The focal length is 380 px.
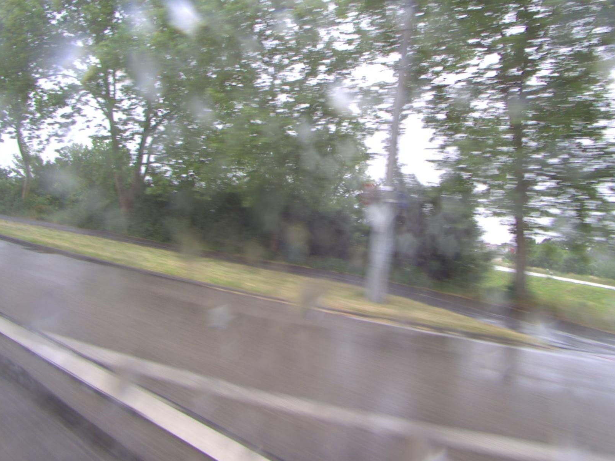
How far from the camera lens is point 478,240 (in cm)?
1793

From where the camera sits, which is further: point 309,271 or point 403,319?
point 309,271

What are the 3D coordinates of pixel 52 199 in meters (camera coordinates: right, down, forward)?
(-21.28, -2.42, 33.36)

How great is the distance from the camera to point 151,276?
10.7 metres

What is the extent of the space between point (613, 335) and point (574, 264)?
71.4 m

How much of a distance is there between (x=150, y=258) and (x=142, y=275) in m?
3.08

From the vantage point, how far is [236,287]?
32.8 ft

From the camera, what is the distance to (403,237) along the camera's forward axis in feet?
60.0

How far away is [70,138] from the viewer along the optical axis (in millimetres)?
25031

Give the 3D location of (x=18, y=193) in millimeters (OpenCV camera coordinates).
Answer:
(-22234, -2697, 30940)

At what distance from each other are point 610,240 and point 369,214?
1106 cm

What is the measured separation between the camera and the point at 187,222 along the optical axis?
819 inches

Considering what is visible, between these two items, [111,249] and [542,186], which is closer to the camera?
[542,186]

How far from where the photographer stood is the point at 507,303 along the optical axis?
43.0 feet

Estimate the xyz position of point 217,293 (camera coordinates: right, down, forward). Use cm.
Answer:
(-215, 147, 926)

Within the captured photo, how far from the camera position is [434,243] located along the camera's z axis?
18015 millimetres

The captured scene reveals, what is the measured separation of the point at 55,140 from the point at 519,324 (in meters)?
26.8

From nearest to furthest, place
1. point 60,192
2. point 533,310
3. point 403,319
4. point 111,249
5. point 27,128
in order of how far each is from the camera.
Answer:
point 403,319 < point 533,310 < point 111,249 < point 27,128 < point 60,192

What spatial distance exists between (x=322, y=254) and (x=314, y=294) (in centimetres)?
1027

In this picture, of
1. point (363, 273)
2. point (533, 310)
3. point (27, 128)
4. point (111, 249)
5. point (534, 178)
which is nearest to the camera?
point (533, 310)

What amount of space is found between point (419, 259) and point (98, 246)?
1598cm

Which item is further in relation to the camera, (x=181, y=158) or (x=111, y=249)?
(x=181, y=158)

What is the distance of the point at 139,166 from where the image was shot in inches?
862
